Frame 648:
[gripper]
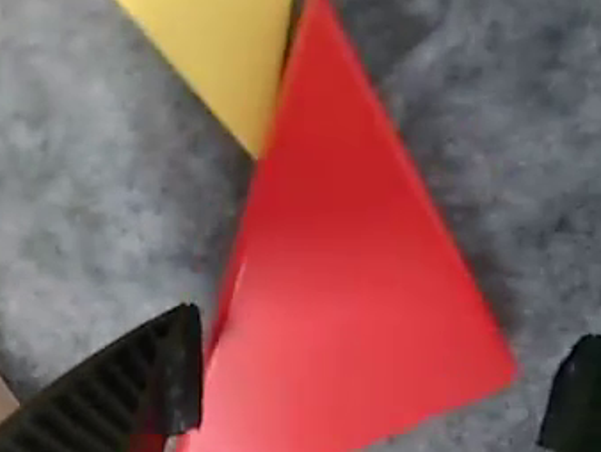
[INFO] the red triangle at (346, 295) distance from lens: 125 mm
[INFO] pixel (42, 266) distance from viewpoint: 136 mm
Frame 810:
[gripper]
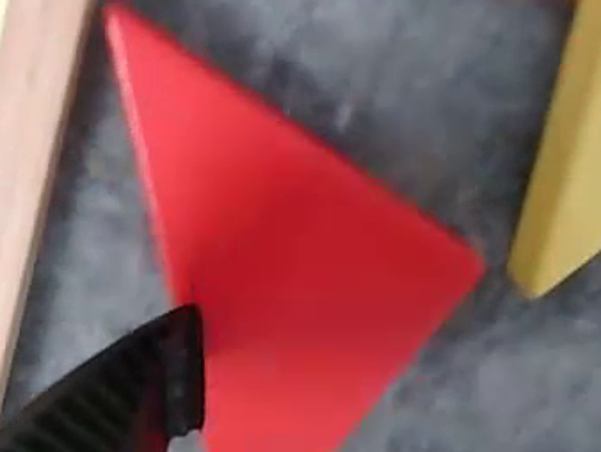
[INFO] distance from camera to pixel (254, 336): 132 mm
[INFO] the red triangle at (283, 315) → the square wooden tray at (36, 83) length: 53 mm
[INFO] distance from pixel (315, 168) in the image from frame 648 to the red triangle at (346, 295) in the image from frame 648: 21 mm
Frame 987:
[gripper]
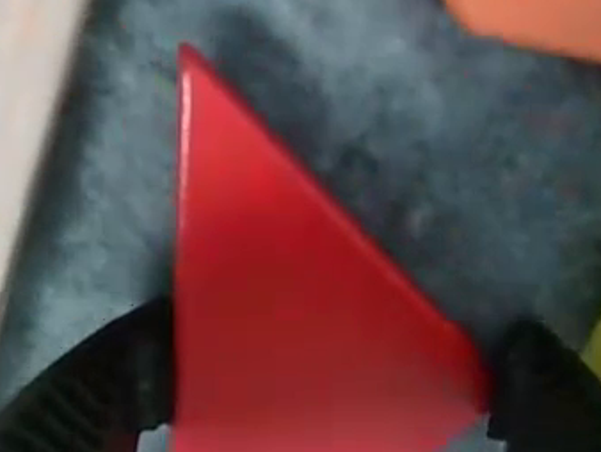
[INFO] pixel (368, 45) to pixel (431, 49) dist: 8 mm
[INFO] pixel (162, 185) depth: 113 mm
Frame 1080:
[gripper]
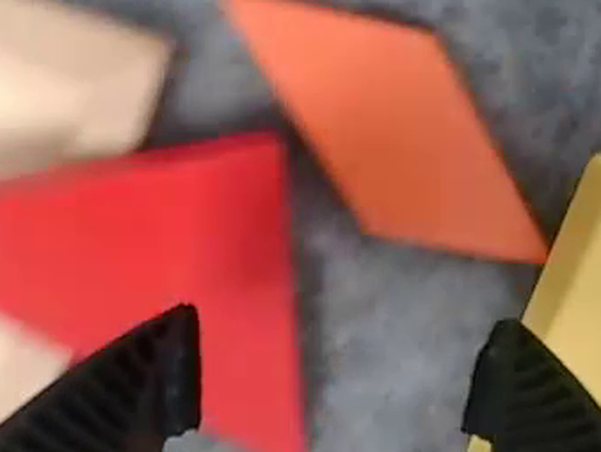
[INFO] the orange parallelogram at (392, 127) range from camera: 143 mm
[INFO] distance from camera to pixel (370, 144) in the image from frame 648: 116 mm
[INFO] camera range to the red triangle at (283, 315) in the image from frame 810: 131 mm
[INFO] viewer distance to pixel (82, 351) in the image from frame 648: 143 mm
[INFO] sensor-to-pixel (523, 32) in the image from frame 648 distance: 119 mm
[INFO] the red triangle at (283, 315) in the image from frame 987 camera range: 112 mm
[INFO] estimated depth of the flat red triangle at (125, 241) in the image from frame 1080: 137 mm
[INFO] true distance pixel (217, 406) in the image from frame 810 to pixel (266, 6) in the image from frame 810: 66 mm
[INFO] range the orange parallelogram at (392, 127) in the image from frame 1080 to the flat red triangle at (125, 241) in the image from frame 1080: 51 mm
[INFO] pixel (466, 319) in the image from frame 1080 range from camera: 166 mm
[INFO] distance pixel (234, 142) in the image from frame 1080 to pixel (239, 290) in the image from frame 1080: 27 mm
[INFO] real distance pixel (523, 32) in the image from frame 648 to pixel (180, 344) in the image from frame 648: 67 mm
